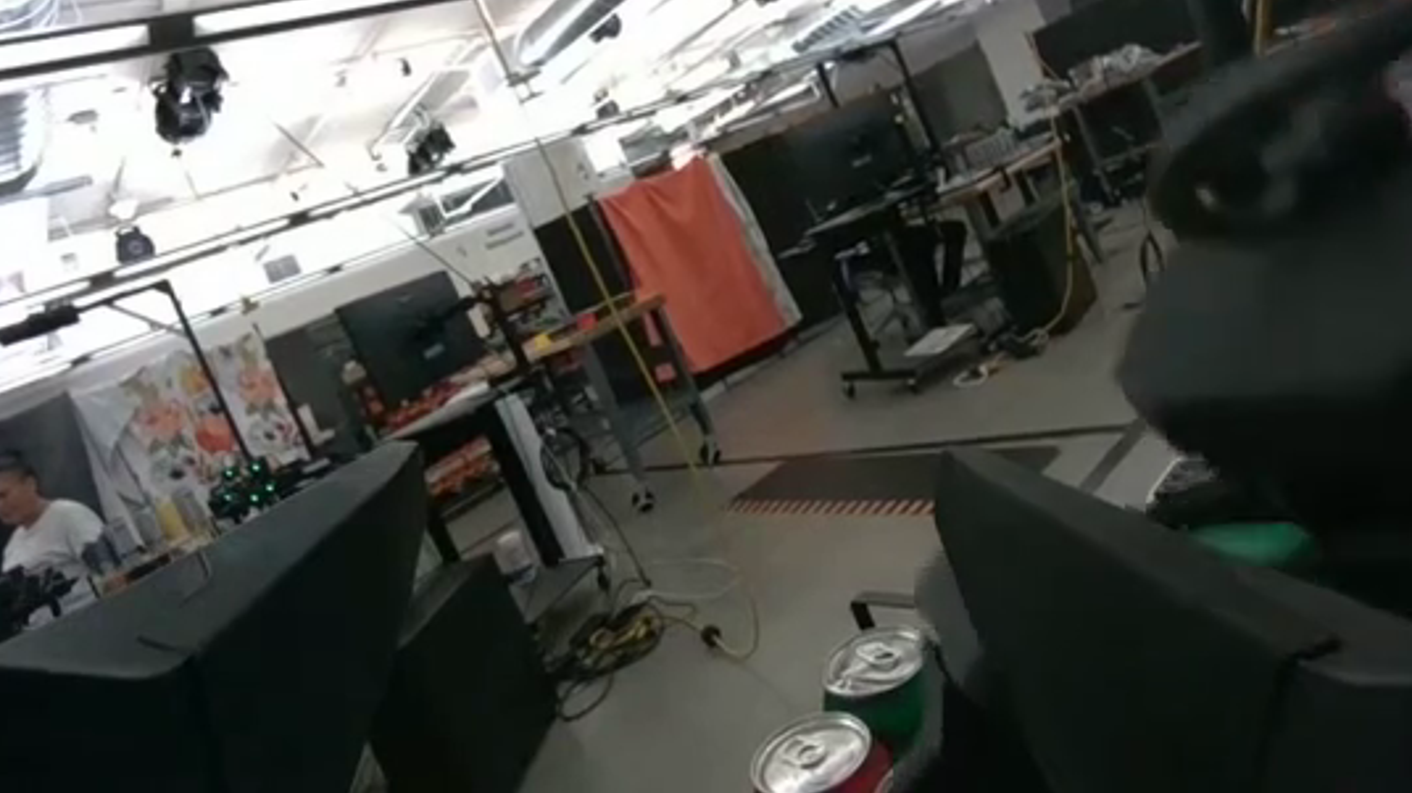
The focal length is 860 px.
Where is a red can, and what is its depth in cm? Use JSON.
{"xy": [823, 760], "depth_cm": 35.8}
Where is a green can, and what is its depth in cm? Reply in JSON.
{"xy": [875, 683], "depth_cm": 39.0}
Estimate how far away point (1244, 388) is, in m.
0.156
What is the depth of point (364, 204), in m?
5.160
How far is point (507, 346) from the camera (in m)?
3.604
